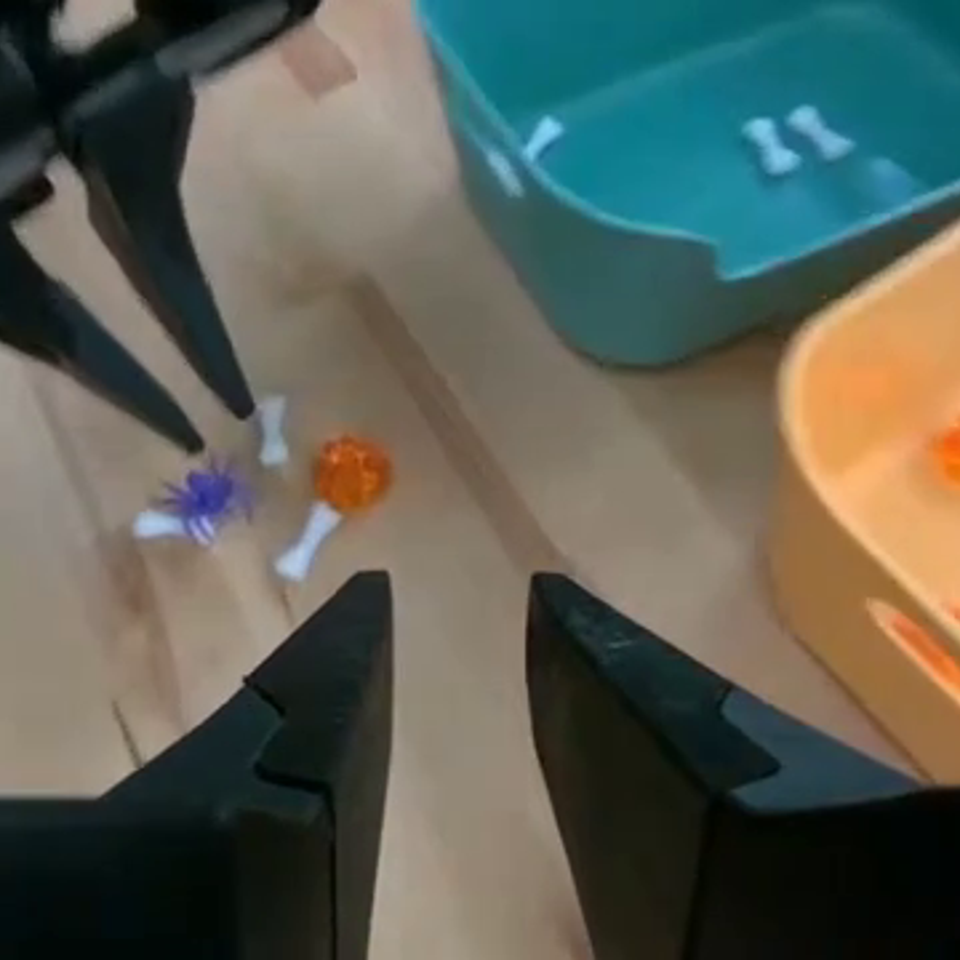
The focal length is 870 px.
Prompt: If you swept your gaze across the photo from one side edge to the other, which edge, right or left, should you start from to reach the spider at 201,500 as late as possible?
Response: right

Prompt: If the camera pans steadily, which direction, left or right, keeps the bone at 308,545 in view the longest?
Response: left

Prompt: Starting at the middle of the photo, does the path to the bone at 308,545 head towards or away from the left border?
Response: towards

